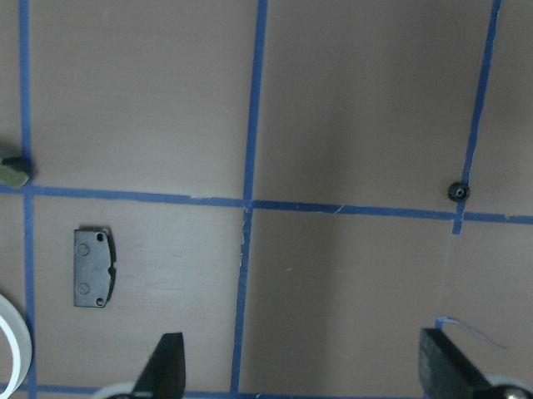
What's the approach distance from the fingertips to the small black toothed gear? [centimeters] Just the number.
24.8
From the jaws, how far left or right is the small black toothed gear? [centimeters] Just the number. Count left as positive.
-18.8
